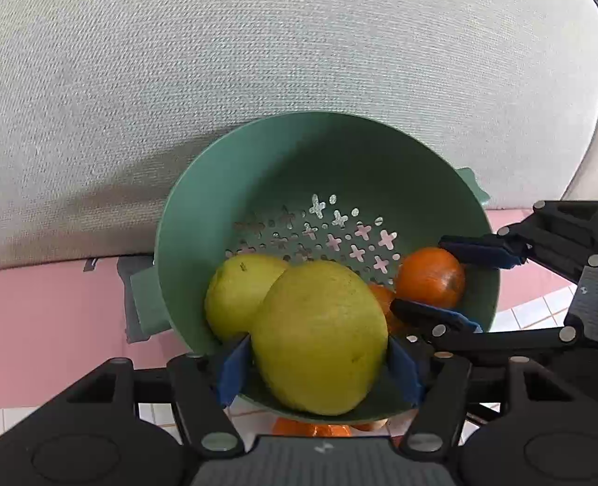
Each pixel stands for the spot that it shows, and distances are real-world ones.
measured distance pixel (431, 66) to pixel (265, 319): 23 centimeters
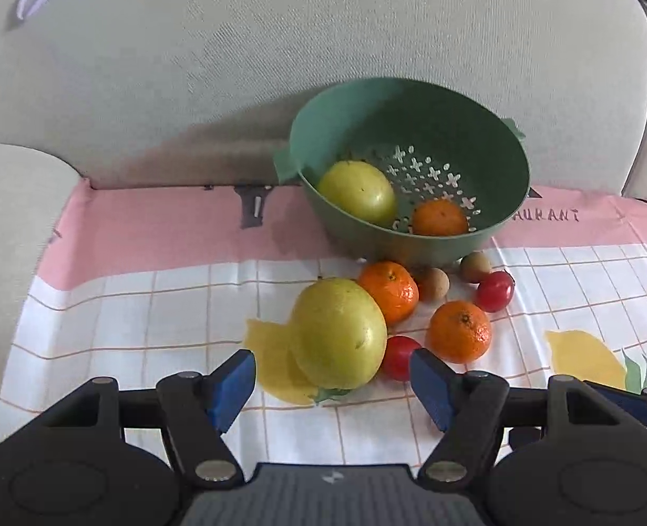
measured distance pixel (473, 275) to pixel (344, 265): 11 centimeters
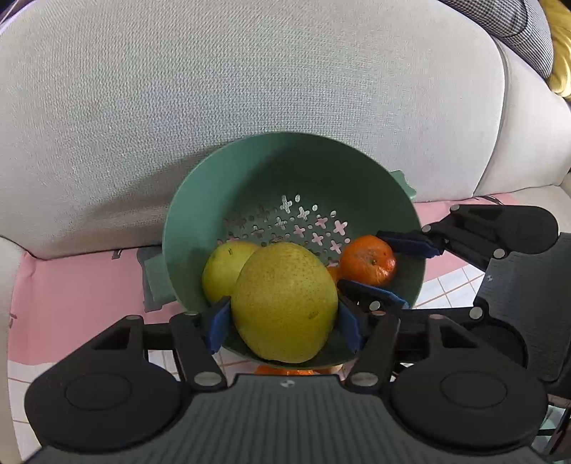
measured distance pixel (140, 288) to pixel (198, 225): 9 centimeters
